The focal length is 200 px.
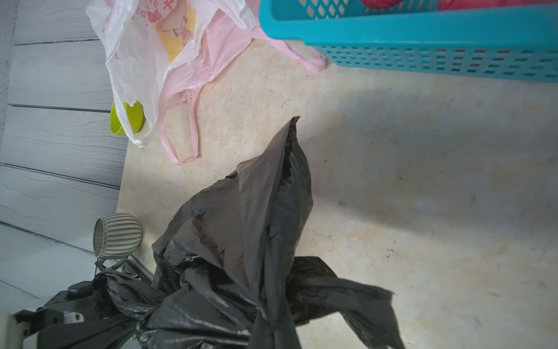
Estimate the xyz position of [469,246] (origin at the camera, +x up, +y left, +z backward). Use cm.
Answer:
(-4.7, -15.9, -15.9)

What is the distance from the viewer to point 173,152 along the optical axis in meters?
0.354

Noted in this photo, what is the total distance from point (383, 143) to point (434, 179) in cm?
5.3

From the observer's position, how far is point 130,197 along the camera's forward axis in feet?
1.737

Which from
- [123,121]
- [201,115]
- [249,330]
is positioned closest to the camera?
[249,330]

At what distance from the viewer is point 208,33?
322 mm

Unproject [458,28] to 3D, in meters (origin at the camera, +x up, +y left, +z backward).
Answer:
(0.073, -0.092, -0.099)

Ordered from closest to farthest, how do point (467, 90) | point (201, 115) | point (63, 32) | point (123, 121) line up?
1. point (467, 90)
2. point (123, 121)
3. point (201, 115)
4. point (63, 32)

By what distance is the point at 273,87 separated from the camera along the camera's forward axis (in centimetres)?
28.7

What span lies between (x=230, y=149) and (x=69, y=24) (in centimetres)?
54.9

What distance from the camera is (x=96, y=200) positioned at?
570 mm

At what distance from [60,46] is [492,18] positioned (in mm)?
766

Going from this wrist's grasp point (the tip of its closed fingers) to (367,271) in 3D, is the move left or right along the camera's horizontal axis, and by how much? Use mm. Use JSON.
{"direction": "right", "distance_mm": 94}

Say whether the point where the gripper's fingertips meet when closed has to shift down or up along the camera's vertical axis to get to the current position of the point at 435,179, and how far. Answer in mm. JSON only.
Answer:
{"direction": "up", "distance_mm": 55}

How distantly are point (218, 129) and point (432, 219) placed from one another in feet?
1.059

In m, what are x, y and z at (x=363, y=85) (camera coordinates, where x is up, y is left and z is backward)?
(0.102, -0.097, -0.216)

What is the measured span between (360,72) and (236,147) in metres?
0.200

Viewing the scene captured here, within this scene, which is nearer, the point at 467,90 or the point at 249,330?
the point at 249,330

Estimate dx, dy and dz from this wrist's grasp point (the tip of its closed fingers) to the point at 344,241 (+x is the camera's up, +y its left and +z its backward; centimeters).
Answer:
(-0.8, -7.6, -12.0)

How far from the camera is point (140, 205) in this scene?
0.493 meters

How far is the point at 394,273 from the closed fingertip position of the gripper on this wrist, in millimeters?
149

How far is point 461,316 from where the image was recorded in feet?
0.521

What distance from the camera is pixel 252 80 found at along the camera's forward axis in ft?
1.021

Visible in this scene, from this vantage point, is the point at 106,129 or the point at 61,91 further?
the point at 106,129

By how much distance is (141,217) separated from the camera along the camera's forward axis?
48.3 cm

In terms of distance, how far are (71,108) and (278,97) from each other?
0.577 meters
